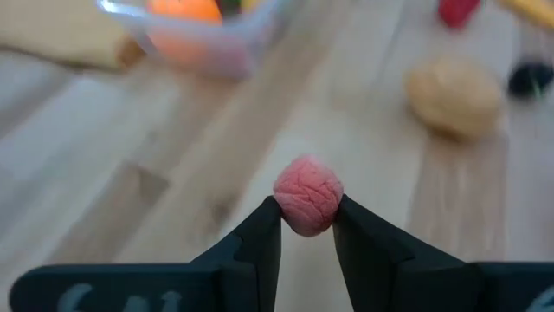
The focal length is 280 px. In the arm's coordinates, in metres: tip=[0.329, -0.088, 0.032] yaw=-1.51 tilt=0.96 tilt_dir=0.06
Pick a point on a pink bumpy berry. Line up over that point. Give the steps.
Pink bumpy berry: pixel (308, 195)
Going straight down, the gripper lands at: (305, 208)
Offset right in the picture ≈ 0.000 m
Offset up in the picture ≈ -0.003 m
Picture right, in the arm's axes = (cos(yaw), sin(yaw)) = (cos(-1.51), sin(-1.51)) = (0.061, -0.998)
Picture up, in the arm's axes = (-sin(yaw), cos(yaw)) = (0.998, 0.061)
Move = offset right × picture right + offset up × picture up = 0.000 × (0.061, -0.998) + (-0.003) × (0.998, 0.061) = (-0.003, 0.000) m
Target = tip + move = (0.329, -0.088) + (-0.003, 0.000) = (0.326, -0.088) m
Distance to move = √((-0.003)² + 0.000²) = 0.003 m
Lined up before the move (within 0.02 m)? 0.003 < 0.02, so yes
